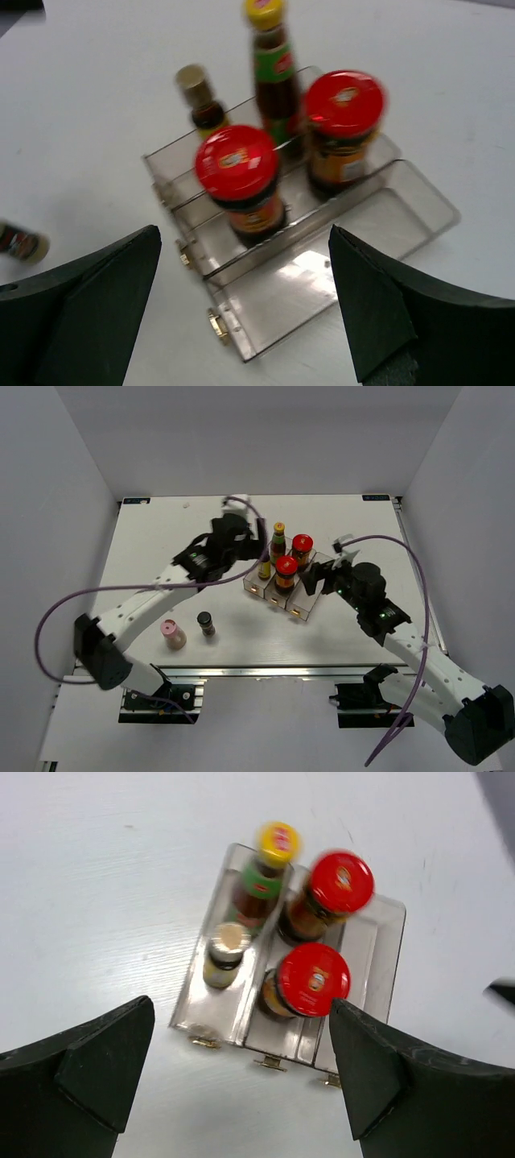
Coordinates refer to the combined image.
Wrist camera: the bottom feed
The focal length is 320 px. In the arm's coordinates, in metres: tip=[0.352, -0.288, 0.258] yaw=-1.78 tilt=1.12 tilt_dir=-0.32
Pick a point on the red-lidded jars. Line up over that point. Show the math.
Red-lidded jars: pixel (311, 978)
Where the gripper would land: (206, 1025)
Error right in the image ~ 0.083 m
Error up in the image ~ 0.036 m
Image right, in the arm's axes = (cos(yaw), sin(yaw)) = (cos(-1.78), sin(-1.78)) = (-0.208, -0.978)
Image up, in the arm's axes = (-sin(yaw), cos(yaw)) = (0.978, -0.208)
Move = error right * image right + error up * image up = 0.083 * (-0.208, -0.978) + 0.036 * (0.978, -0.208) = (0.018, -0.089) m
Target = tip + move = (0.352, -0.288) + (0.018, -0.089) = (0.370, -0.377) m
Length of the move = sqrt(0.018**2 + (-0.089)**2) = 0.091 m
Lined up before the move (within 0.02 m)? 0.091 >= 0.02, so no
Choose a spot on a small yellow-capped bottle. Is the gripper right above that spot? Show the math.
Small yellow-capped bottle: pixel (226, 953)
Where the gripper would land: (206, 1025)
Error right in the image ~ 0.005 m
Error up in the image ~ 0.051 m
Image right, in the arm's axes = (cos(yaw), sin(yaw)) = (cos(-1.78), sin(-1.78)) = (-0.208, -0.978)
Image up, in the arm's axes = (-sin(yaw), cos(yaw)) = (0.978, -0.208)
Move = error right * image right + error up * image up = 0.005 * (-0.208, -0.978) + 0.051 * (0.978, -0.208) = (0.049, -0.015) m
Target = tip + move = (0.352, -0.288) + (0.049, -0.015) = (0.401, -0.303) m
Length of the move = sqrt(0.049**2 + (-0.015)**2) = 0.051 m
Lined up (within 0.02 m)? 0.051 >= 0.02, so no
